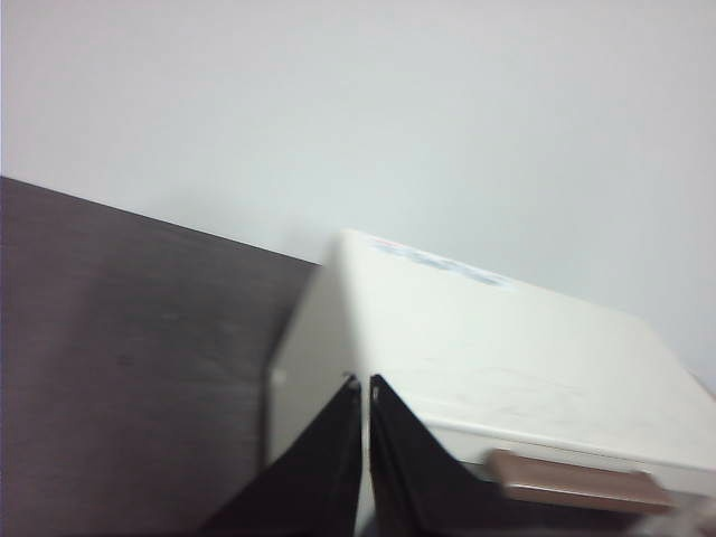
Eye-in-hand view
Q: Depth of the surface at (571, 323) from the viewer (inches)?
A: Roughly 18.3 inches
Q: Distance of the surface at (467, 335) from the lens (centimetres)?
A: Roughly 36.7 centimetres
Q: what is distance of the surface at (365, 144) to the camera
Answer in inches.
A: Roughly 26.6 inches
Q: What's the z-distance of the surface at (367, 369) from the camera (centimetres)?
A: Roughly 29.2 centimetres
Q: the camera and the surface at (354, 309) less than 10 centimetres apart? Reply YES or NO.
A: NO
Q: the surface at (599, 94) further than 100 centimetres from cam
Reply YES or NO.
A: NO
